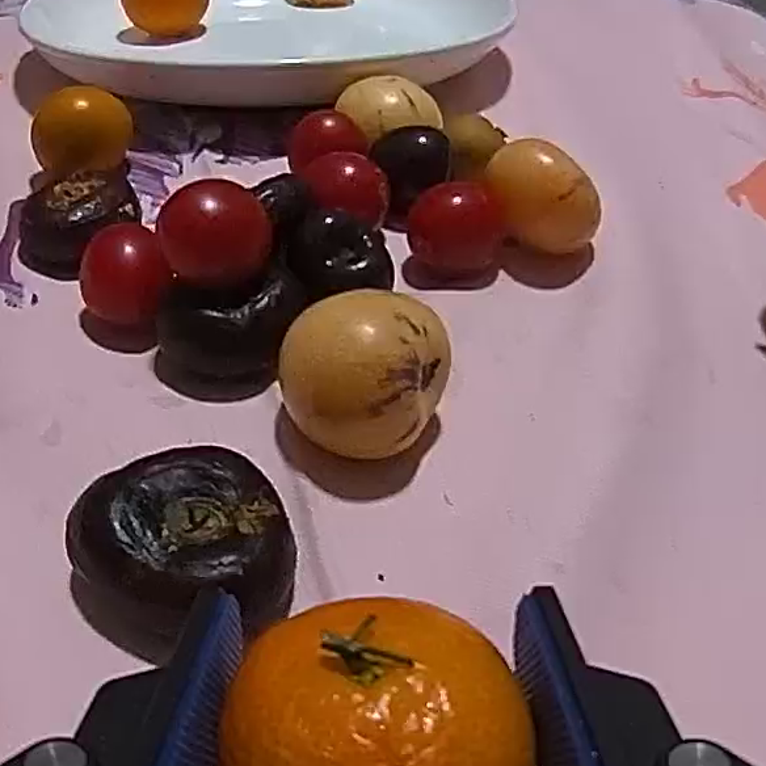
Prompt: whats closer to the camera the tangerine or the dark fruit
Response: The tangerine.

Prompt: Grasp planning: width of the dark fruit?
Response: About 4.7 cm.

